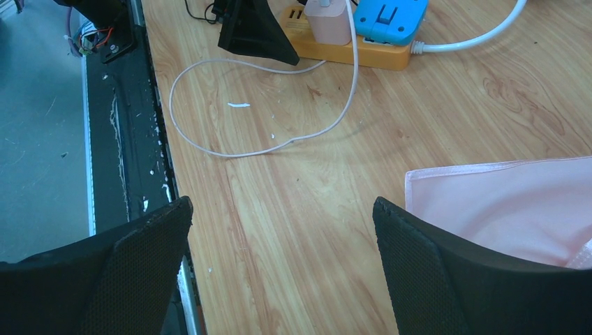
Looking through the camera, the pink cloth seen at (502, 203) is about 10 in away.
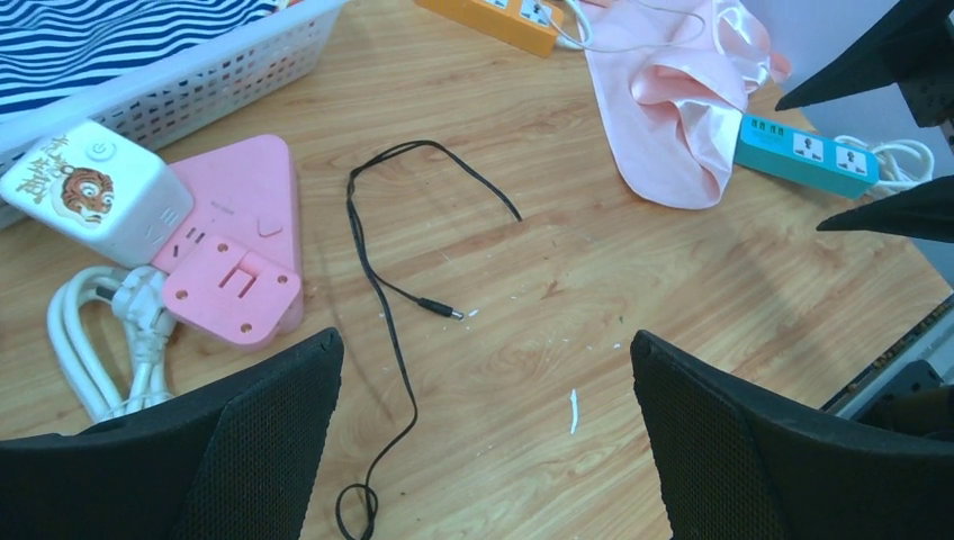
Looking through the camera, the white cube socket seen at (96, 191) is about 10 in away.
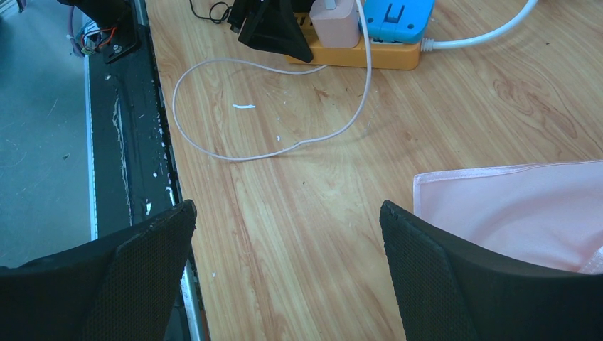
Looking through the camera, the strip is about 13 in away.
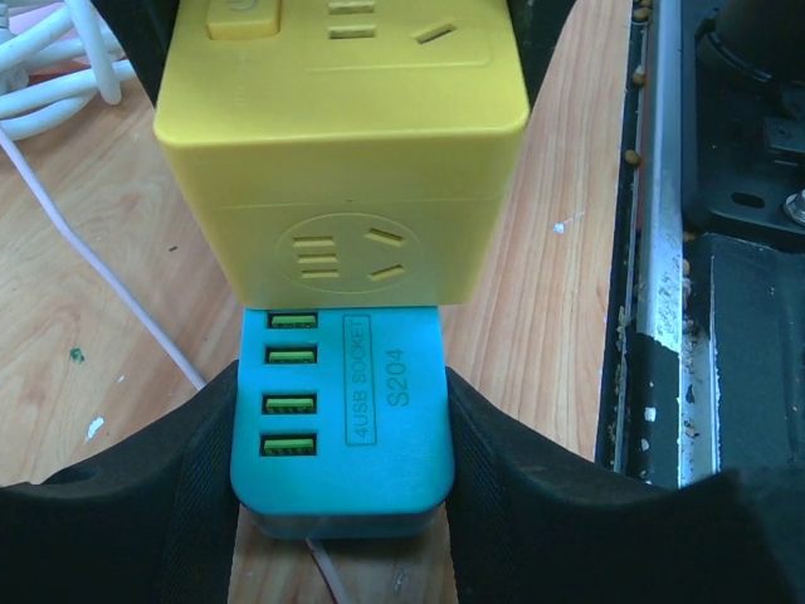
Looking through the camera, the blue plug seen at (344, 428) is about 5 in away.
